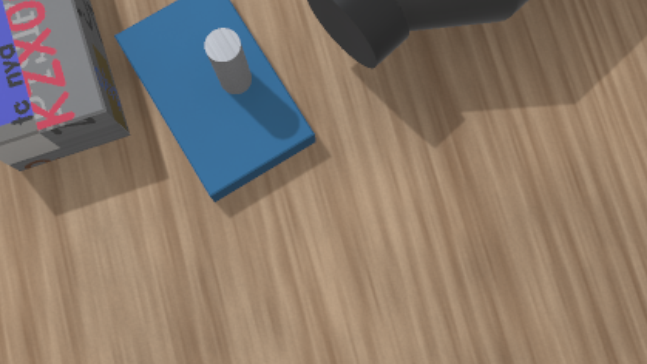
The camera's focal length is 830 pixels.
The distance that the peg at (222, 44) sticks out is 3.0 cm.
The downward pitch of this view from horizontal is 79 deg.
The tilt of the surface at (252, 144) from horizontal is 0 deg.
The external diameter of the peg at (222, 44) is 1.0 cm.
